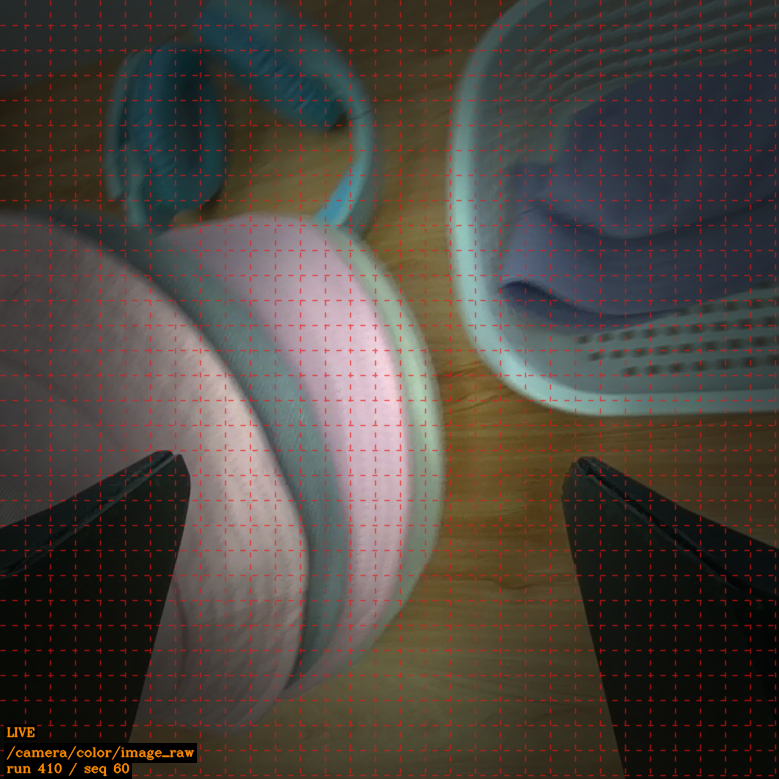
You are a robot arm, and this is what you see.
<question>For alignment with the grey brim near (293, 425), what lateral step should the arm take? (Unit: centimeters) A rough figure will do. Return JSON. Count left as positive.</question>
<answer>{"left_cm": 3}</answer>
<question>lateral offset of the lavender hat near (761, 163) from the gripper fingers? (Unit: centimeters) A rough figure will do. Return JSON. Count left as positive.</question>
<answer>{"left_cm": -19}</answer>
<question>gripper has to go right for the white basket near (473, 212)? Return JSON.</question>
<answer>{"value": true}</answer>
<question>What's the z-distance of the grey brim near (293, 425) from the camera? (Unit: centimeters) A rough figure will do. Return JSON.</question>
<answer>{"value_cm": 27}</answer>
